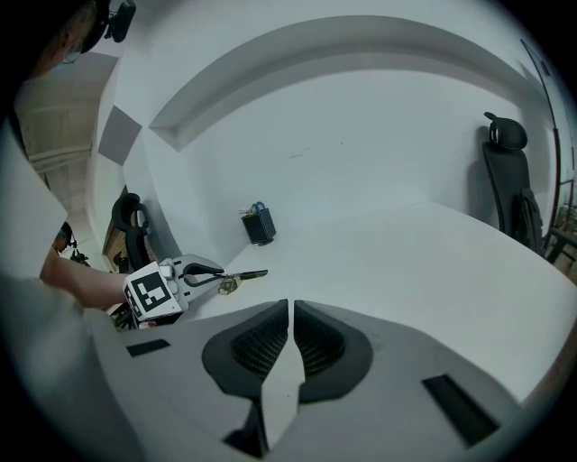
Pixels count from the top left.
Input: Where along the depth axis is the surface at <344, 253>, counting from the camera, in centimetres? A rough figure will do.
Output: 33 centimetres
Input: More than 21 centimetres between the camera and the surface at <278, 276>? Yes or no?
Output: Yes
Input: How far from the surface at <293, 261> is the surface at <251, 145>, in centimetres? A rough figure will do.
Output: 51 centimetres
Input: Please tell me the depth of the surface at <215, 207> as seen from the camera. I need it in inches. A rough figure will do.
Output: 26 inches
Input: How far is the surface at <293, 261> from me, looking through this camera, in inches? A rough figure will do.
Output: 15 inches
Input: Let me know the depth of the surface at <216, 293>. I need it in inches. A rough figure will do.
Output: 12 inches
